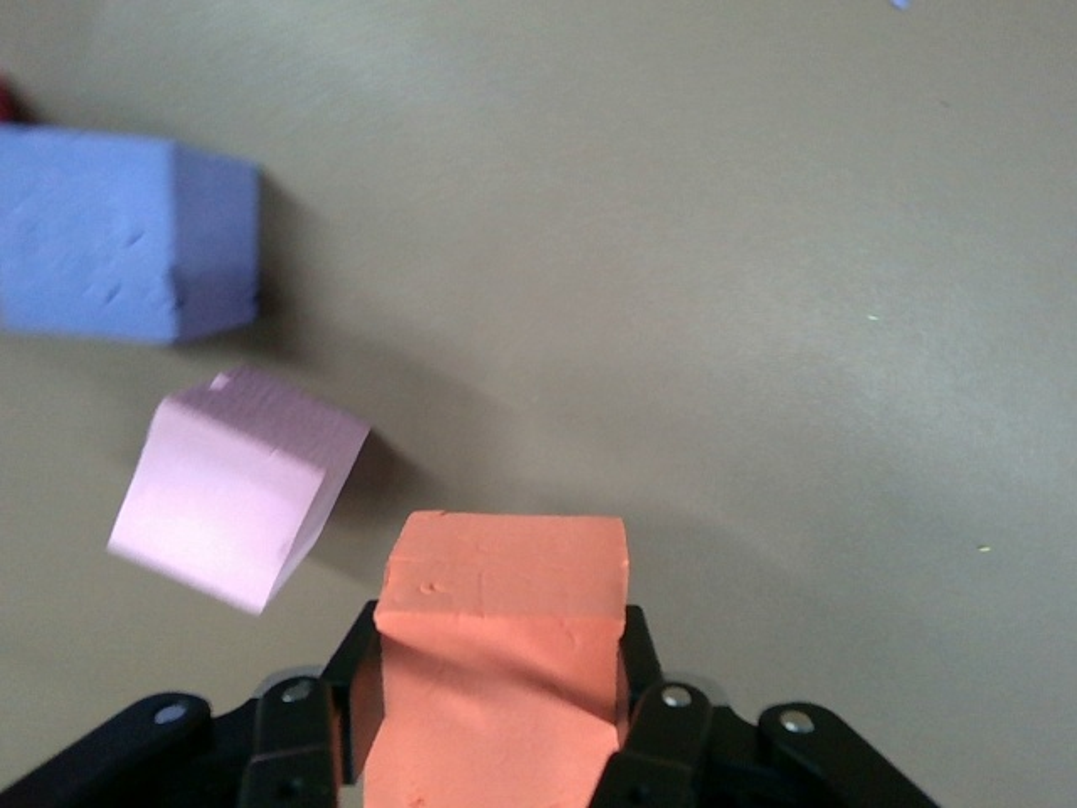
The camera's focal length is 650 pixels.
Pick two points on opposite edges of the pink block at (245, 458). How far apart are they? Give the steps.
Actual span: about 8.5 cm
Edges: (188, 585), (280, 381)
Span in pixels = sqrt((280 - 188)^2 + (585 - 381)^2) = 224 px
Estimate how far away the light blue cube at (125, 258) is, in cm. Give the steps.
Actual span: about 6.2 cm
Edges: (121, 339), (133, 137)
Span in pixels = sqrt((133 - 121)^2 + (339 - 137)^2) = 202 px
Distance from the camera = focal length * actual span / span in pixels = 650 * 6.2 / 202 = 20.0 cm
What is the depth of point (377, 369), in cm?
27.2
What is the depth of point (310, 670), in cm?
31.2
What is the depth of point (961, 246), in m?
0.254
